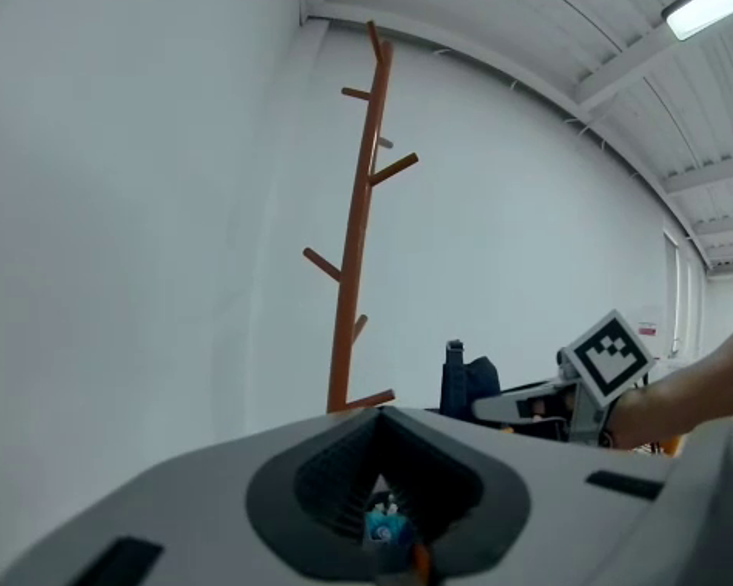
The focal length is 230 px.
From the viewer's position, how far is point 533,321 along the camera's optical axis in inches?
41.04

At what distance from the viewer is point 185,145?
57.6 centimetres

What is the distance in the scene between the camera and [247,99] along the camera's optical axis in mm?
676

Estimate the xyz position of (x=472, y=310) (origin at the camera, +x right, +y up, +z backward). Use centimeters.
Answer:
(47.2, -7.8, -97.2)

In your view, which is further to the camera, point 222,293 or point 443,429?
point 222,293

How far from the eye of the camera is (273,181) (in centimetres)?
79.7

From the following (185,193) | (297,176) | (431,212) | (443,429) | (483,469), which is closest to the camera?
(483,469)

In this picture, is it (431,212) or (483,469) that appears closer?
(483,469)

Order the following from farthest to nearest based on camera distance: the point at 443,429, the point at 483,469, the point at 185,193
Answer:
the point at 185,193 > the point at 443,429 > the point at 483,469

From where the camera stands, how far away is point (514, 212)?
1.021 meters

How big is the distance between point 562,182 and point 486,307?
1.015 meters

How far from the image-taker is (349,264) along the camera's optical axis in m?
0.359

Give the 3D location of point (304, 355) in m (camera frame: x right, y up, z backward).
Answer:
(-0.225, -0.227, -0.817)

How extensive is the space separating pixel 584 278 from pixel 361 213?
1.563 m

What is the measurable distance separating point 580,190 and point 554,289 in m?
0.778

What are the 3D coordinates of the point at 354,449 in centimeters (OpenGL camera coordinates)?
(-0.5, -6.0, -7.9)

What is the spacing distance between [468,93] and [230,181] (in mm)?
1278

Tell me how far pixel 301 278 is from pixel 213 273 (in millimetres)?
306

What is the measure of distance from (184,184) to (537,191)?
163.1 centimetres

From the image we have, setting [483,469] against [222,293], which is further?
[222,293]

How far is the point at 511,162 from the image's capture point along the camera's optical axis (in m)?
1.025

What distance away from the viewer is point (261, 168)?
0.782m

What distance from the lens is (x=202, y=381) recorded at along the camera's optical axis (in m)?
0.694
